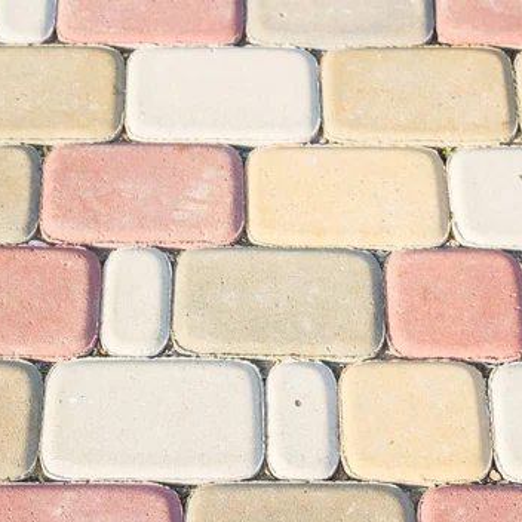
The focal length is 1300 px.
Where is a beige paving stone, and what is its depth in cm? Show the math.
Location: (278, 303)
Opposite edges: (174, 300), (381, 306)
Span in pixels = √((381 - 174)² + (306 - 300)²) = 207 px
Real span ≈ 16.8 cm
Distance from the camera = focal length × real span / span in pixels = 1300 × 16.8 / 207 = 105.5 cm
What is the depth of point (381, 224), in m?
1.076
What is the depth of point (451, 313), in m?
1.053
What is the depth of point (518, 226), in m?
1.074
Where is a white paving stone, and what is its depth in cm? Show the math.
Location: (153, 421)
Opposite edges: (43, 421), (260, 418)
Span in pixels = √((260 - 43)² + (421 - 418)²) = 217 px
Real span ≈ 17.1 cm
Distance from the camera = focal length × real span / span in pixels = 1300 × 17.1 / 217 = 102.4 cm
